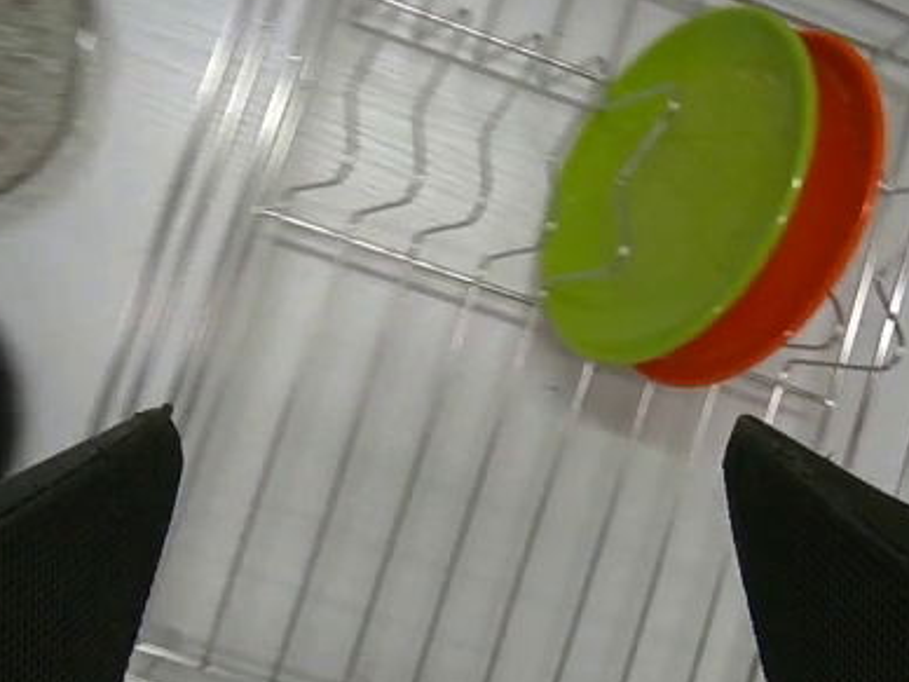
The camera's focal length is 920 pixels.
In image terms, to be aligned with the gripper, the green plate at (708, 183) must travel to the left.
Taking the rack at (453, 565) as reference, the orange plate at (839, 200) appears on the right side in the photo.
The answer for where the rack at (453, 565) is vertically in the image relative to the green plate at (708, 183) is down.
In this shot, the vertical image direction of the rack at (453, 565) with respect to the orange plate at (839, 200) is down.
